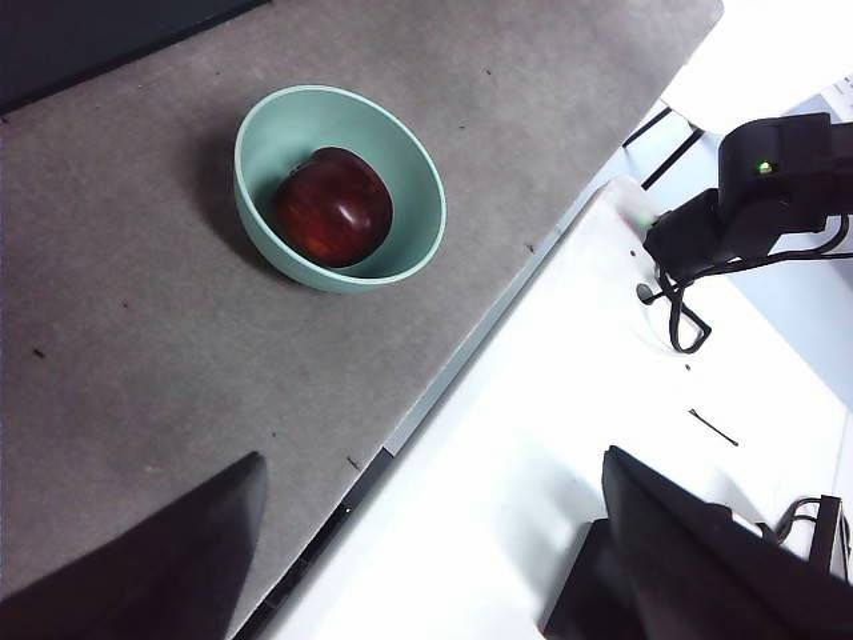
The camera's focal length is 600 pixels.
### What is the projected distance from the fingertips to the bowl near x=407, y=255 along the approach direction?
Roughly 23.8cm.

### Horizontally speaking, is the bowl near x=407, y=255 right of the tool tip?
Nope.

